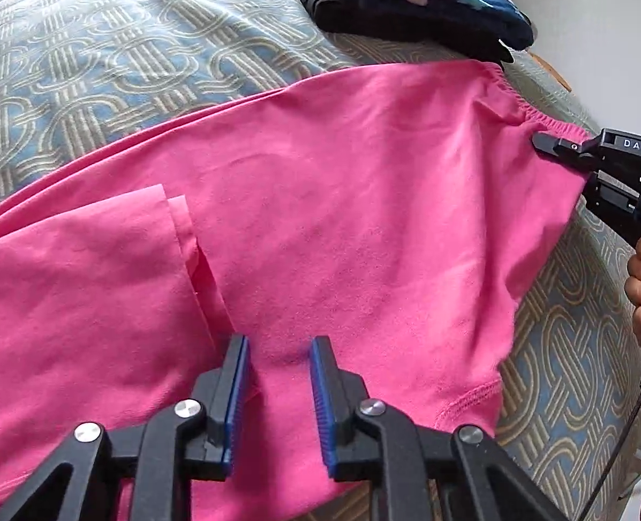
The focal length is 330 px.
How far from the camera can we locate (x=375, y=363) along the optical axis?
12.7 centimetres

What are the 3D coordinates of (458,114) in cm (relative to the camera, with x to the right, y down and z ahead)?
(10.3, -10.4, 20.9)

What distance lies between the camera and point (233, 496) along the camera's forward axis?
0.295 ft

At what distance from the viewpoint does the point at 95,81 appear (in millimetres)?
171

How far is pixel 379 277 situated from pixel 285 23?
0.849ft

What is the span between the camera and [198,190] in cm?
14.7

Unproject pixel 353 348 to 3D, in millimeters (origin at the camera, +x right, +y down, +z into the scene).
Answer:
(14, 35, 129)

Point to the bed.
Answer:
(91, 87)

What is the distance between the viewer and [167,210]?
0.120m

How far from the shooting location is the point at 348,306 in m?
0.137

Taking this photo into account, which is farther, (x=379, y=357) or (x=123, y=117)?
(x=123, y=117)

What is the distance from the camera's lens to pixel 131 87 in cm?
17.4

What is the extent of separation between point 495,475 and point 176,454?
0.241ft

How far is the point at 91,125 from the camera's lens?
0.504ft

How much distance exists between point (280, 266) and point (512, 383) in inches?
5.56

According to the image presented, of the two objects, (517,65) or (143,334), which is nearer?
(143,334)

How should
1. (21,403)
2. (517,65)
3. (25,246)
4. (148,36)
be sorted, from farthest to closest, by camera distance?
(517,65), (148,36), (25,246), (21,403)

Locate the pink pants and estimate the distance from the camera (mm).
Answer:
(348, 226), 155 mm
